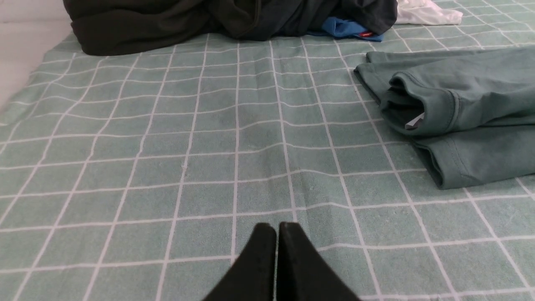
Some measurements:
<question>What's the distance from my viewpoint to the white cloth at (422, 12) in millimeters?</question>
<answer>592 mm</answer>
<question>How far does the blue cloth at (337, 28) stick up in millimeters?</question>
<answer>25 mm</answer>
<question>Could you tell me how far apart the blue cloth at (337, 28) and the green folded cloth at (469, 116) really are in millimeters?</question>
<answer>292 mm</answer>
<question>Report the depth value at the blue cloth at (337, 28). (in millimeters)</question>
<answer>553 mm</answer>
